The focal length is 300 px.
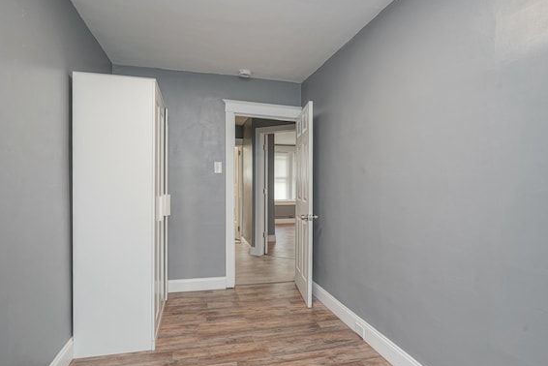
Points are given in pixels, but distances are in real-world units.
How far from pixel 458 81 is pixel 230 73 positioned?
7.90ft

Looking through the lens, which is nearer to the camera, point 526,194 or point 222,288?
point 526,194

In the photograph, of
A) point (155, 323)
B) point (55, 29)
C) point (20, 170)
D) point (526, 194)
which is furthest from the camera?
point (155, 323)

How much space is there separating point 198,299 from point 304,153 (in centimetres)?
183

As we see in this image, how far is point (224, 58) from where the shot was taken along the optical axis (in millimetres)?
2933

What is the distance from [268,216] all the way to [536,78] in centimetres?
511

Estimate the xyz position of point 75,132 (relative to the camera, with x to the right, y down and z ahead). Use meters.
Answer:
(-1.31, -0.33, 2.01)

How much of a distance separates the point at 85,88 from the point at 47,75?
310 millimetres

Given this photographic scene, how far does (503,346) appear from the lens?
1.26 metres

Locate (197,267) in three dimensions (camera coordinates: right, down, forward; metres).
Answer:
(-0.84, 0.94, 3.33)

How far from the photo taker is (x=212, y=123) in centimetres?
336

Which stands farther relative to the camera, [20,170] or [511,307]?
[20,170]

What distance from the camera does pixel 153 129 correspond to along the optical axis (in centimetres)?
212

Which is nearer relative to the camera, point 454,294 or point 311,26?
point 454,294

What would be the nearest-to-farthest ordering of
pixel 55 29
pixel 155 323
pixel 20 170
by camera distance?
pixel 20 170 → pixel 55 29 → pixel 155 323

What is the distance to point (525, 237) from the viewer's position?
1.17m

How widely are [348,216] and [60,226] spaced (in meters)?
2.07

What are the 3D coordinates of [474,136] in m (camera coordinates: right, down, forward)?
(0.94, -0.22, 1.40)

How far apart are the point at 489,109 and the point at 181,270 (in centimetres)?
305

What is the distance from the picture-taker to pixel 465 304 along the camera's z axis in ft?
4.70

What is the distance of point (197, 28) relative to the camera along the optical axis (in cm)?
237

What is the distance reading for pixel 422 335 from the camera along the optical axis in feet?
5.59

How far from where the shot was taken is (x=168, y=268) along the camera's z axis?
325cm
